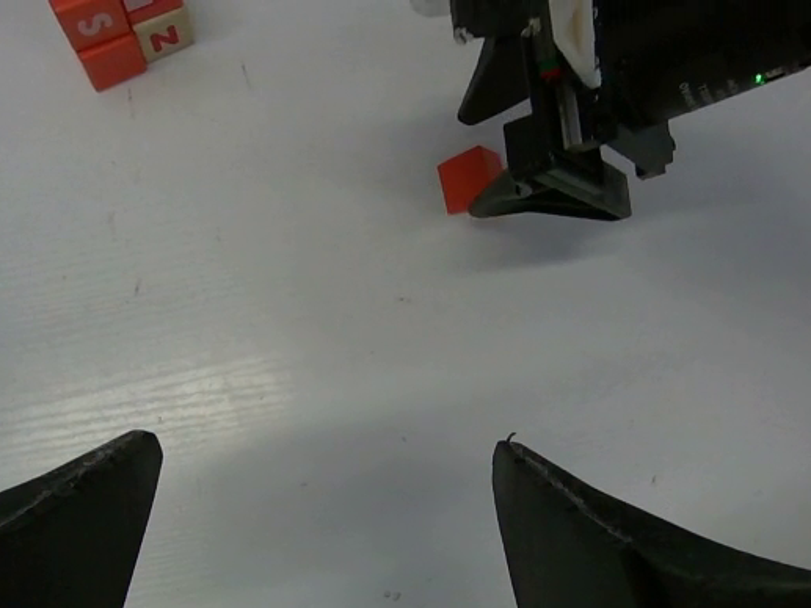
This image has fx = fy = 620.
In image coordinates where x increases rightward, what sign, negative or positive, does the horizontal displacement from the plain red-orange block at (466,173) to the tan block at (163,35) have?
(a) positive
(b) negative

(b) negative

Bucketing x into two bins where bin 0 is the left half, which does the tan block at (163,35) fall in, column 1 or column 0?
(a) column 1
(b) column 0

(b) column 0

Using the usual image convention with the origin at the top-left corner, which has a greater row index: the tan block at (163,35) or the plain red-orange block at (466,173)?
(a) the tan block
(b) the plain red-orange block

(b) the plain red-orange block

